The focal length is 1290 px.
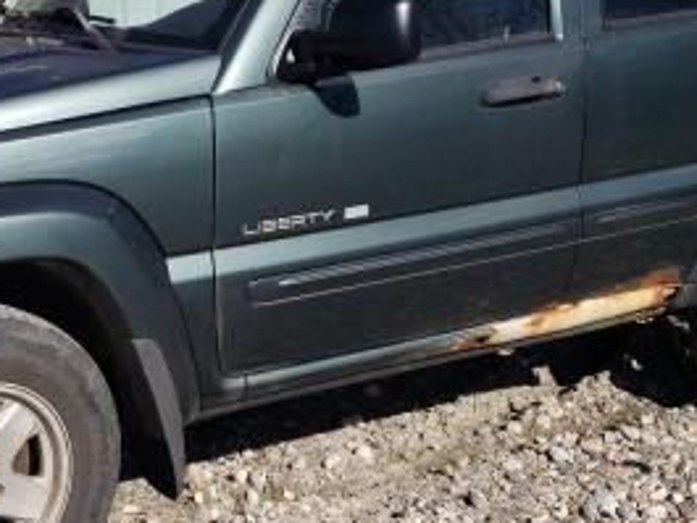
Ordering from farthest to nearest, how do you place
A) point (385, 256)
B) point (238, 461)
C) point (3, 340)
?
point (238, 461)
point (385, 256)
point (3, 340)

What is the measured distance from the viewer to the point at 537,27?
12.1 feet

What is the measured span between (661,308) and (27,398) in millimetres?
2102

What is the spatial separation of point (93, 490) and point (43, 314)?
48 centimetres

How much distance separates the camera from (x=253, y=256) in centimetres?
329

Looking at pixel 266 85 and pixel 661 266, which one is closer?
pixel 266 85

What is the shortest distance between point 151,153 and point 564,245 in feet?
4.35

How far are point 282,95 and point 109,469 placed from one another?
1039mm

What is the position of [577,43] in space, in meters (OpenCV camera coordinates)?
(0.64, -0.61, 3.70)

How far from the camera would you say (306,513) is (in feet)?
12.6

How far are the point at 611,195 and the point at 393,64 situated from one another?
937 mm

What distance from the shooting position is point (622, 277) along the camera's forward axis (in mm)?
4017

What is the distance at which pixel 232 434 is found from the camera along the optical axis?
4.34 meters

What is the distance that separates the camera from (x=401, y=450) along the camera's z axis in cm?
427

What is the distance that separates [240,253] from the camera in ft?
10.7

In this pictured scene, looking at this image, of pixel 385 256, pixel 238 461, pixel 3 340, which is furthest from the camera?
pixel 238 461

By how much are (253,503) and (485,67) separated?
4.78ft

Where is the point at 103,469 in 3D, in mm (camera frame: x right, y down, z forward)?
(-611, 520, 3175)

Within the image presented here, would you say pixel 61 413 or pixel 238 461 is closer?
pixel 61 413

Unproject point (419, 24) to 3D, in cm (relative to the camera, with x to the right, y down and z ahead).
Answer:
(18, -61, 337)

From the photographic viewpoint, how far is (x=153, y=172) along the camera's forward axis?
311 centimetres

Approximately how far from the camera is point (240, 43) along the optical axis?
10.7 ft

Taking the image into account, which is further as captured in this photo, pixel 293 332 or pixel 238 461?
pixel 238 461
